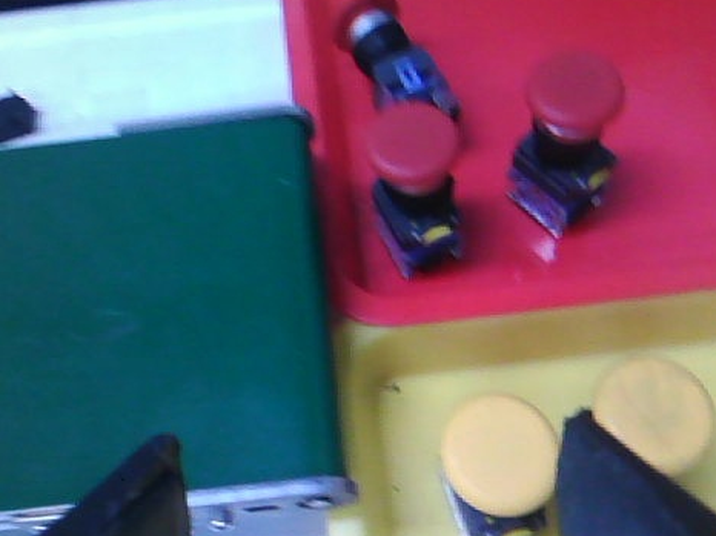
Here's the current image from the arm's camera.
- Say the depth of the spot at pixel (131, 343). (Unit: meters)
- 0.276 meters
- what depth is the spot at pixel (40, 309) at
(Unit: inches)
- 11.2 inches
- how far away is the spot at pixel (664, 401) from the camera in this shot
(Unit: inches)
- 9.7 inches
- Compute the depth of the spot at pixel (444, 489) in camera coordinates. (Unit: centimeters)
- 30.9 centimeters
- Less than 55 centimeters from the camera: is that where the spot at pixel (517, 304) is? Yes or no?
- yes
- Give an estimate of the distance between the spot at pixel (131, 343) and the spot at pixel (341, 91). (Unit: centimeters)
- 19.4 centimeters
